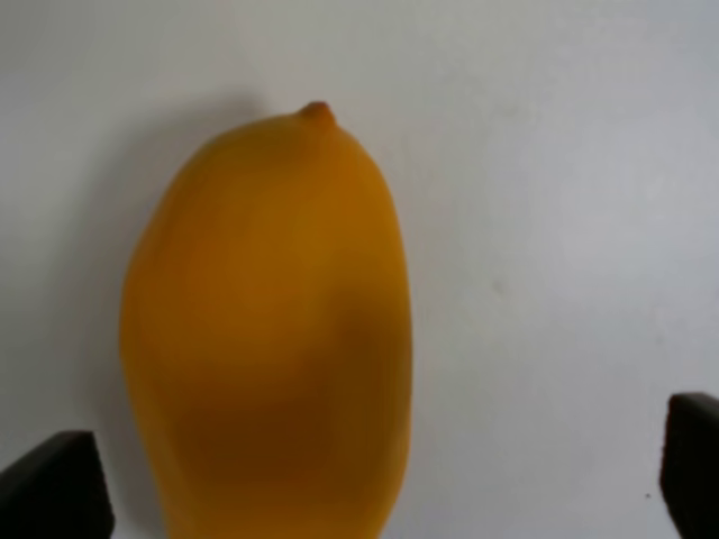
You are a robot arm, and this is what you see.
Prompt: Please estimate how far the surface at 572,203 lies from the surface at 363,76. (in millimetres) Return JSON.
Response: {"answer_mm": 59}

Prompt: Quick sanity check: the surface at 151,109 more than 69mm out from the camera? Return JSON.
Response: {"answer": true}

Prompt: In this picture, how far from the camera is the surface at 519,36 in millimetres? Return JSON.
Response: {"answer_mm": 158}

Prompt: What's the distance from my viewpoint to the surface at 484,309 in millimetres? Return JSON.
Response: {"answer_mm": 170}

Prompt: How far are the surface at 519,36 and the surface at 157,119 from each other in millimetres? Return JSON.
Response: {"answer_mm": 84}

